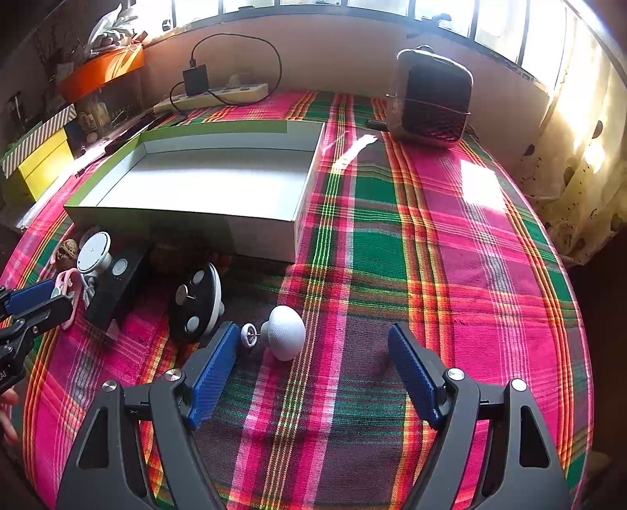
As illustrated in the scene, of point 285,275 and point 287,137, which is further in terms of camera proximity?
point 287,137

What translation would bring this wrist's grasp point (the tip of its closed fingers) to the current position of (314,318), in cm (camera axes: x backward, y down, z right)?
(0.1, -0.7, 0.1)

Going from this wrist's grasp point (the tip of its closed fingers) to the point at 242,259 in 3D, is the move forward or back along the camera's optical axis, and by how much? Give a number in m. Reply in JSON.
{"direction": "forward", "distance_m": 0.020}

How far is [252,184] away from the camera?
19.5 centimetres

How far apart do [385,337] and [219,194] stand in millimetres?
166

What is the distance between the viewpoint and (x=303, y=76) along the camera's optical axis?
413 mm

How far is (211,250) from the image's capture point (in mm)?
151

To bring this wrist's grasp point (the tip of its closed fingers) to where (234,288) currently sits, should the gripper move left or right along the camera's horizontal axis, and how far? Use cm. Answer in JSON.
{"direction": "left", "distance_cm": 4.7}

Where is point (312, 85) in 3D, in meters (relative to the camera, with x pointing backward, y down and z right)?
(-0.428, -0.392, 0.003)

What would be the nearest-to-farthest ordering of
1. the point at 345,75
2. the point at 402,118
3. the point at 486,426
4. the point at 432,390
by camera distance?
the point at 432,390 → the point at 486,426 → the point at 402,118 → the point at 345,75

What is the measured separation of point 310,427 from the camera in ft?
0.305

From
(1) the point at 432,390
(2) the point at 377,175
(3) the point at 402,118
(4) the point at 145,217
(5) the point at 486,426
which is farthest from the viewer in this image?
(3) the point at 402,118

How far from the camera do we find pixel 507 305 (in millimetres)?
132

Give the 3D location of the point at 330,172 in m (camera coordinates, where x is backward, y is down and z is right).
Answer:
(-0.214, -0.085, 0.018)

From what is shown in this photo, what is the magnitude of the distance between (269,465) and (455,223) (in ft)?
0.712

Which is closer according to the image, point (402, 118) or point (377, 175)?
point (377, 175)

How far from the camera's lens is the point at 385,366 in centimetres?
11.2

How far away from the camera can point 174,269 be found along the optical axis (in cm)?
12.6

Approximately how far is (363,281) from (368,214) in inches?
2.47

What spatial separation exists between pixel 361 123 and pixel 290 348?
0.328 meters

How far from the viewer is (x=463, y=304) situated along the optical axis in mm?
134

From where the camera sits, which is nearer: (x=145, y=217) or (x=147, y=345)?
(x=147, y=345)

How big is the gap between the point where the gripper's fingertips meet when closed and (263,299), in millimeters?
33

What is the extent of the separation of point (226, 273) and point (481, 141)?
1.685ft

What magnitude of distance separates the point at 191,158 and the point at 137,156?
0.092m

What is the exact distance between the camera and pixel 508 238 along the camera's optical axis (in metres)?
0.177

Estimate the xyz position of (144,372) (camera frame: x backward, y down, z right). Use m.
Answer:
(-0.101, 0.061, -0.093)
